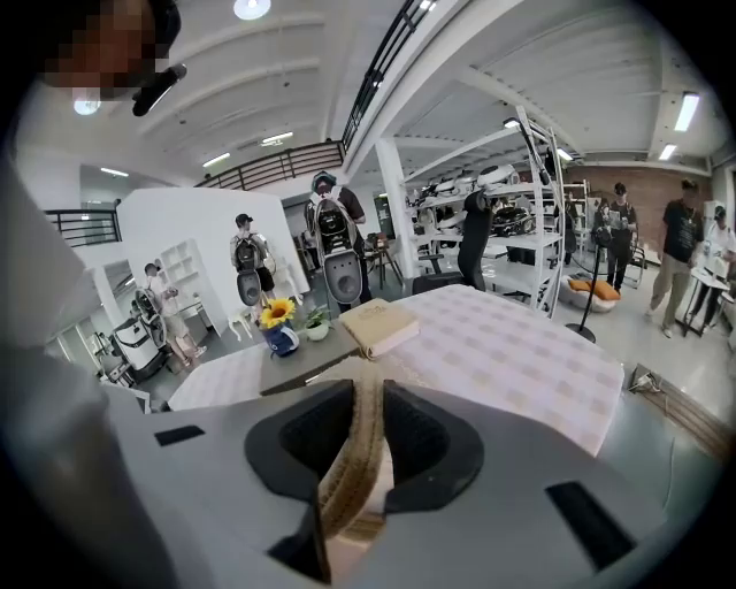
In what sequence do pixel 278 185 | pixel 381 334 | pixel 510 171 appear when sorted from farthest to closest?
pixel 278 185 → pixel 510 171 → pixel 381 334

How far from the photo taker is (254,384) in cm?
38.6

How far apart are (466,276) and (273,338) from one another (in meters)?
1.306

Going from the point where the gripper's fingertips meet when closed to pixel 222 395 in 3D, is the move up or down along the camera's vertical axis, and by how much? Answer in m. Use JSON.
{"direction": "down", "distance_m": 0.218}

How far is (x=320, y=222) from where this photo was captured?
1.294 meters

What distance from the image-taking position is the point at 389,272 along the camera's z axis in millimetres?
3532

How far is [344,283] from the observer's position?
1527 millimetres

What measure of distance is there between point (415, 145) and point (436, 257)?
8.921ft

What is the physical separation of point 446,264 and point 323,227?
1696 millimetres

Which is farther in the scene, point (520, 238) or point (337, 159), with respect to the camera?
point (337, 159)

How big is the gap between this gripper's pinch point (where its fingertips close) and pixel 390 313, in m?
0.394

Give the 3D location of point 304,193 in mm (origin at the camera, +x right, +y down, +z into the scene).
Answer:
(-1639, -2613, 3898)

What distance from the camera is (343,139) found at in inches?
145.22

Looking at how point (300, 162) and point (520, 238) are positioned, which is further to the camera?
point (300, 162)

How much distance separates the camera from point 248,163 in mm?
3328

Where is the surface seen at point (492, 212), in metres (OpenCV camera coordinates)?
(0.770, -0.527, 0.889)

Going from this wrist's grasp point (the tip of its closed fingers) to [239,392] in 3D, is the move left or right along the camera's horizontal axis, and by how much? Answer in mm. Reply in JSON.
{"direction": "left", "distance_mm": 334}

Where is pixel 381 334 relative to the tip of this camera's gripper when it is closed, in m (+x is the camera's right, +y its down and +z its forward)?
(0.037, 0.037, 0.307)

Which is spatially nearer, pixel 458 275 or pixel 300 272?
pixel 458 275

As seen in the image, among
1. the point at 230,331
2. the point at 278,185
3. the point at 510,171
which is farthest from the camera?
the point at 278,185

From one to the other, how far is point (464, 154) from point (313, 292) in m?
3.369

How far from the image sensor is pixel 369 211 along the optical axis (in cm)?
542.3

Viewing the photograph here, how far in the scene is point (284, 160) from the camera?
140.04 inches

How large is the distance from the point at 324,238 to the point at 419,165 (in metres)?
4.519

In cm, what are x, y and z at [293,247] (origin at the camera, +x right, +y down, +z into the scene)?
(-141.0, -92.1, 306.8)

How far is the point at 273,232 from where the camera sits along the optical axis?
9.433 ft

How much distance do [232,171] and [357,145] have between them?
3.404 m
